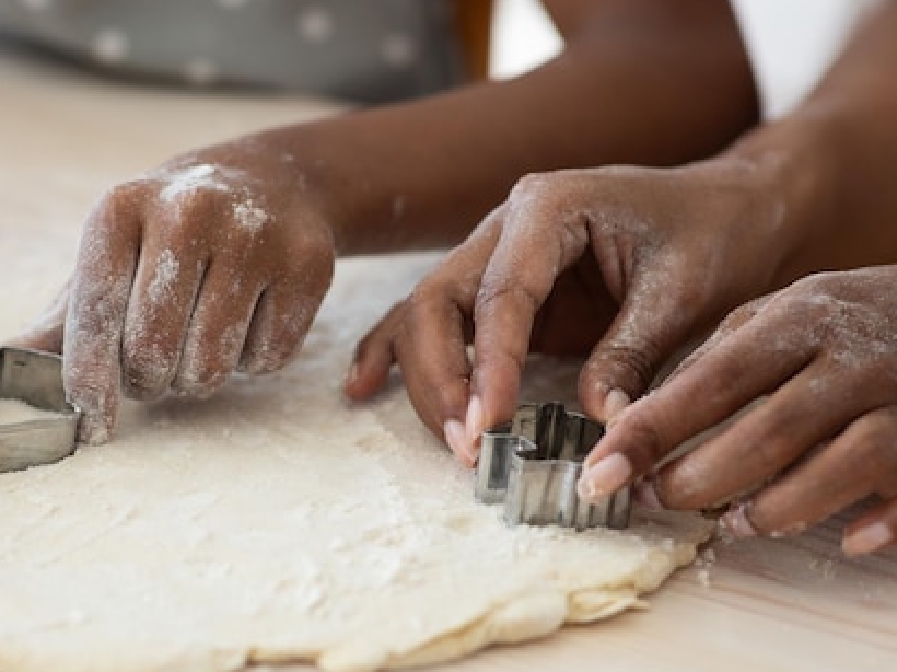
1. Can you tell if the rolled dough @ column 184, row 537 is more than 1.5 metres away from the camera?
No.
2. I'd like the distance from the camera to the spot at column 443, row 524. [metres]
About 0.823 metres.
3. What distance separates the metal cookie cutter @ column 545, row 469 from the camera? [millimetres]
About 814 millimetres.
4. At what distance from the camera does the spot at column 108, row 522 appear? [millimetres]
About 812 millimetres.
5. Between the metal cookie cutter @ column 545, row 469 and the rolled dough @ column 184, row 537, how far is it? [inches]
About 4.6 inches.
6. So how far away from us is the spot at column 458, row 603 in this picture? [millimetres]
About 780 millimetres.
